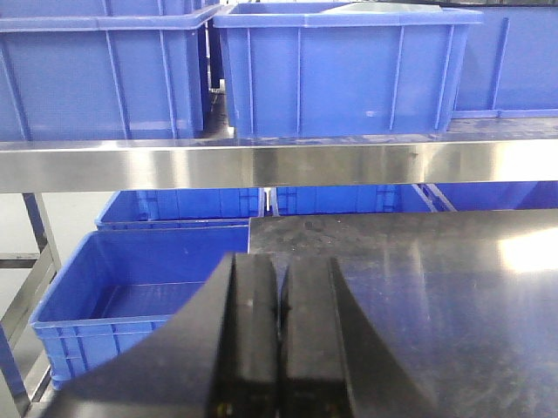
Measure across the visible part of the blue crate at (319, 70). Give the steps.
Physical size ≈ 32.3 cm
Endpoints: (224, 70), (459, 70)
Apparent size = 459 - 224 = 235 px
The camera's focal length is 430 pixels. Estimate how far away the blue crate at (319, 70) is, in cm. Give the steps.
Distance from the camera = focal length · physical size / apparent size = 430 · 32.3 / 235 = 59.1 cm
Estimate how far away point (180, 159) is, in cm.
56.7
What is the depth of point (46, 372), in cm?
87.5
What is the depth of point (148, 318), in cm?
78.3
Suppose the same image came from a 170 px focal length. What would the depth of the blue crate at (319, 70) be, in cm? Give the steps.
Distance from the camera = focal length · physical size / apparent size = 170 · 32.3 / 235 = 23.4 cm
